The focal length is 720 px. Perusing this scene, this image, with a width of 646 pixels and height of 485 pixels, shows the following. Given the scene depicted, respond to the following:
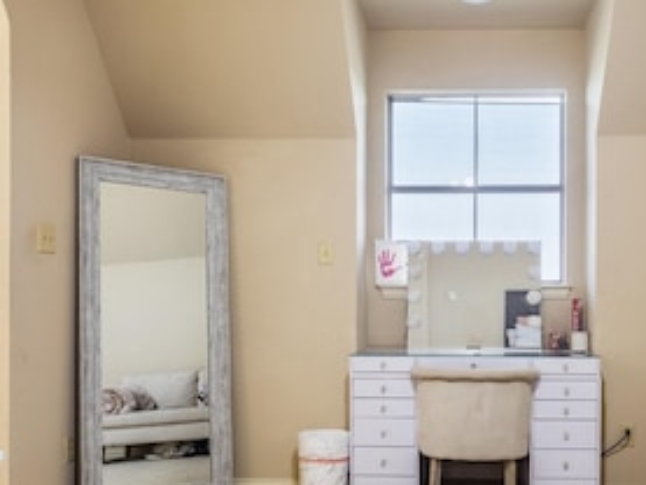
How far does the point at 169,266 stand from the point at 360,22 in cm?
172

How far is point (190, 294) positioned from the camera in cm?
395

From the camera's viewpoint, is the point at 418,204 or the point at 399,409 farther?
the point at 418,204

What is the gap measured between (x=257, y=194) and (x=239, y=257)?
37 cm

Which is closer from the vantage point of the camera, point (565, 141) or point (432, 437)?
point (432, 437)

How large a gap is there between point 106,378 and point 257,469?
96cm

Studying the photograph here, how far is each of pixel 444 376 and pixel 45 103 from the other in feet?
7.14

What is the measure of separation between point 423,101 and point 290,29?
40.9 inches

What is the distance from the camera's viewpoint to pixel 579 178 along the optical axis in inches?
165

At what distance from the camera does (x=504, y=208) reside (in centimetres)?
432

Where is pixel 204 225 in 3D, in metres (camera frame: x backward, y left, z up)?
(-4.07, 0.61, 0.08)

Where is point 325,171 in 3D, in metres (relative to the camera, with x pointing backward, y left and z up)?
(-4.13, -0.03, 0.39)

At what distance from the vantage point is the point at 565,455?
11.1ft

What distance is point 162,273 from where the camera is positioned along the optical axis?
12.7ft

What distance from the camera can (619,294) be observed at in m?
3.68

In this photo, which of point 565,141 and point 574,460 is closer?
point 574,460

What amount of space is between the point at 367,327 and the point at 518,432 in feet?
4.20

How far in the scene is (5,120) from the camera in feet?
10.7

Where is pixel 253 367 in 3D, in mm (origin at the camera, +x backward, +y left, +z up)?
(-4087, 374, -706)

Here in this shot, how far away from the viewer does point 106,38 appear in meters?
4.01

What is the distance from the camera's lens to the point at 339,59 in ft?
12.6
